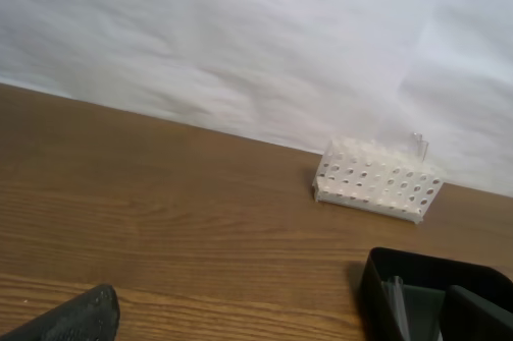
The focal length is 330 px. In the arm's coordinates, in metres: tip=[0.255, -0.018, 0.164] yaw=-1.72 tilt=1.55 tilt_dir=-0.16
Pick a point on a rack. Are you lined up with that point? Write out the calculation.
Rack: pixel (377, 178)
Going straight down, the gripper lands: below the image
Error right in the image ~ 0.167 m
Error up in the image ~ 0.386 m
Image right, in the arm's axes = (cos(yaw), sin(yaw)) = (cos(-1.72), sin(-1.72)) = (-0.149, -0.989)
Image up, in the arm's axes = (-sin(yaw), cos(yaw)) = (0.989, -0.149)
Move = error right * image right + error up * image up = 0.167 * (-0.149, -0.989) + 0.386 * (0.989, -0.149) = (0.357, -0.223) m
Target = tip + move = (0.255, -0.018) + (0.357, -0.223) = (0.612, -0.241) m
Distance to move = sqrt(0.357**2 + (-0.223)**2) = 0.421 m
Lined up (within 0.02 m)? 0.421 >= 0.02, so no
